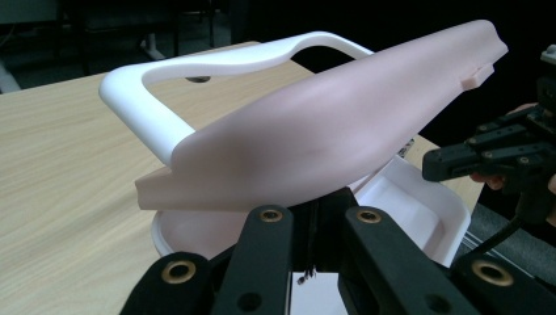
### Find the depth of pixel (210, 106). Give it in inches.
19.4 inches

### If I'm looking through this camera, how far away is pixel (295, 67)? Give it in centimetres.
67.5 centimetres

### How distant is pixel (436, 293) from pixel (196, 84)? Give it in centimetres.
54.3 centimetres

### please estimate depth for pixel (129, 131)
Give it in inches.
16.1 inches

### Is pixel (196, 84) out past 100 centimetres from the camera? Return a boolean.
False

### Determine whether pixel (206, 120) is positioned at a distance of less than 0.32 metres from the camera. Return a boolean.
False

